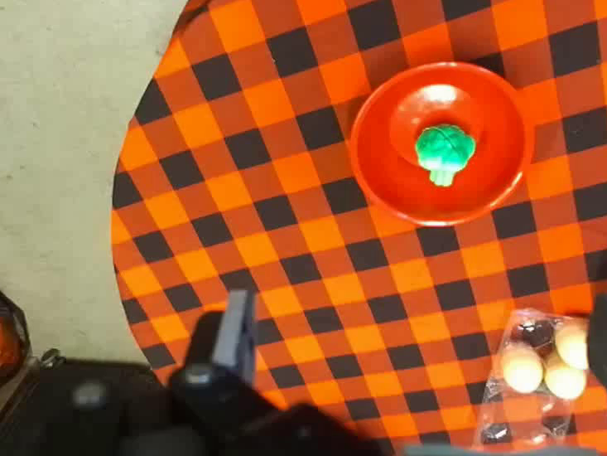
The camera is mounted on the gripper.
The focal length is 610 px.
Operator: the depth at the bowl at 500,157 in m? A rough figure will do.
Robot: 0.58 m.
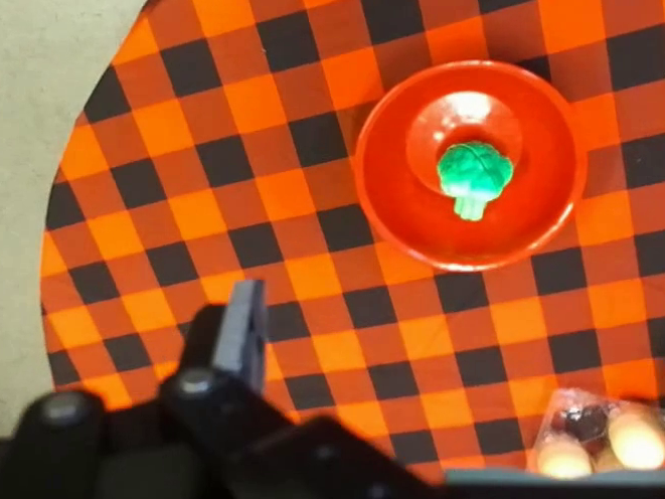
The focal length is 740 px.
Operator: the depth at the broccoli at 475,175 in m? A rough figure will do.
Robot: 0.54 m.
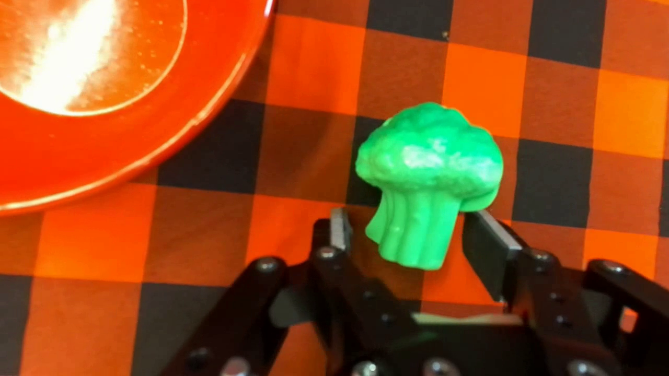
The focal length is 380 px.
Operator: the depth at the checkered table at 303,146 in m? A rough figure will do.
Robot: 0.17 m.
